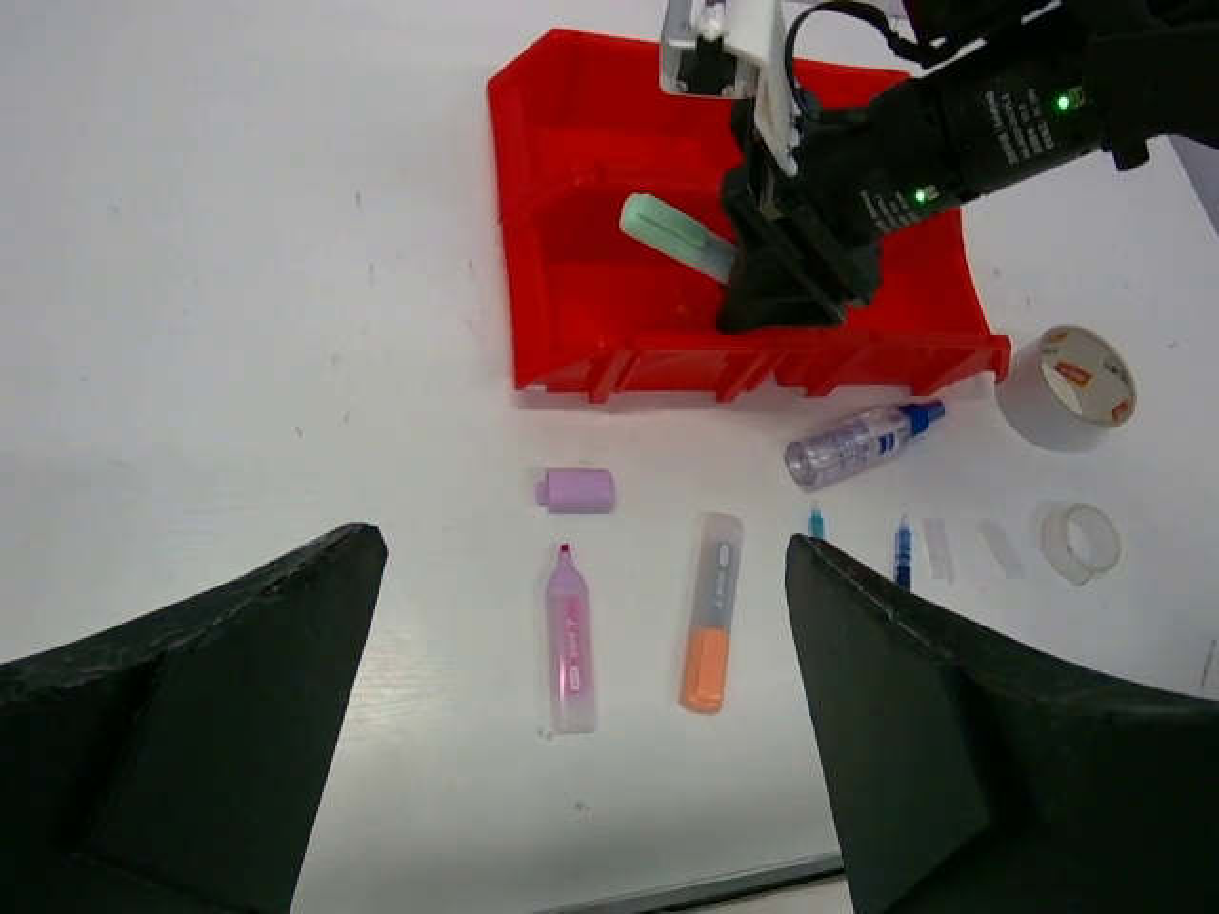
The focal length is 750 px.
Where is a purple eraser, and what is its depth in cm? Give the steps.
Pixel: (578, 490)
Edge pixels: (536, 491), (616, 491)
Apparent size = 616 - 536 = 80 px
Actual size: about 4.7 cm
Distance = focal length * actual size / apparent size = 750 * 4.7 / 80 = 44.1 cm
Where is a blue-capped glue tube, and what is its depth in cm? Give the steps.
Pixel: (863, 442)
Edge pixels: (855, 415), (878, 463)
Apparent size = sqrt((878 - 855)^2 + (463 - 415)^2) = 53 px
Actual size: about 3.6 cm
Distance = focal length * actual size / apparent size = 750 * 3.6 / 53 = 50.9 cm
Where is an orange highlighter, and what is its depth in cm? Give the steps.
Pixel: (713, 636)
Edge pixels: (700, 713), (723, 514)
Apparent size = sqrt((723 - 700)^2 + (713 - 514)^2) = 200 px
Actual size: about 12.1 cm
Distance = focal length * actual size / apparent size = 750 * 12.1 / 200 = 45.4 cm
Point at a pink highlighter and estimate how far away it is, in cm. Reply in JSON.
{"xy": [570, 636], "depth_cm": 41.1}
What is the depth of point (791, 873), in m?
0.40
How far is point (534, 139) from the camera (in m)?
0.54
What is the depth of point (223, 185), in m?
0.47
